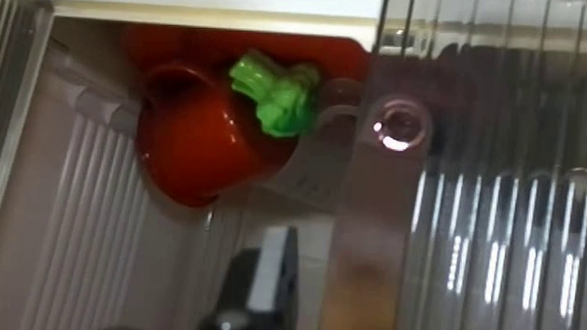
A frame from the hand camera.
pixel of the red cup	column 198, row 141
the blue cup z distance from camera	Can't see any blue cup
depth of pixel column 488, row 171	0.26 meters
